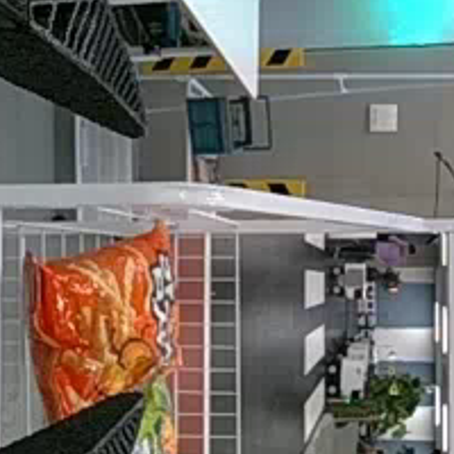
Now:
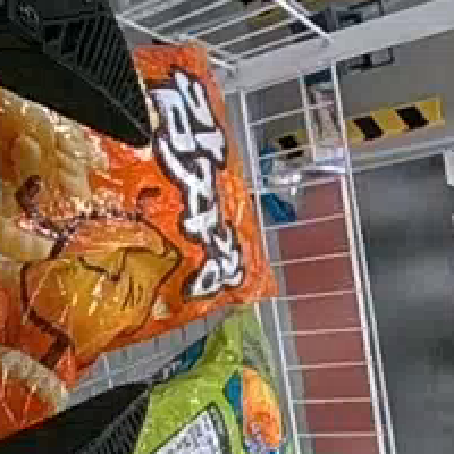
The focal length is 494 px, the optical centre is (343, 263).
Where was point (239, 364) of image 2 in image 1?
[159, 411]
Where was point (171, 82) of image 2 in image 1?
[157, 261]
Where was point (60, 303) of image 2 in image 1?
[106, 381]
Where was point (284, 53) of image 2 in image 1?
[209, 222]
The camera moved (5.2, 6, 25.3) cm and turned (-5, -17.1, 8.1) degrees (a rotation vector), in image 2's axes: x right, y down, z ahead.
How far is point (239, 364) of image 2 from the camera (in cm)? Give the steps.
In image 1: (159, 411)
Lens distortion: small
Without the rotation = (159, 411) rotated by (5, 17.1, -8.1) degrees = (334, 371)
Parallax in x = 334 - 239 = 95 px
Pixels from centre = 334 - 343 = -9 px
Depth = (focal length * move right - pixels from centre * move ahead) / parallax = (494 * 5.2 - (-9) * 25.3) / 95 = (2568.8 - (-227.7)) / 95 = 2796.5 / 95 = 29.4 cm
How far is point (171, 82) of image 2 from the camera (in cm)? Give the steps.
In image 1: (157, 261)
Lens distortion: small
Without the rotation = (157, 261) rotated by (5, 17.1, -8.1) degrees = (310, 234)
Parallax in y = 234 - 82 = 152 px
Pixels from centre = 234 - 263 = -29 px
Depth = (focal length * move down - pixels from centre * move ahead) / parallax = (494 * 6 - (-29) * 25.3) / 152 = (2964 - (-733.7)) / 152 = 3697.7 / 152 = 24.3 cm
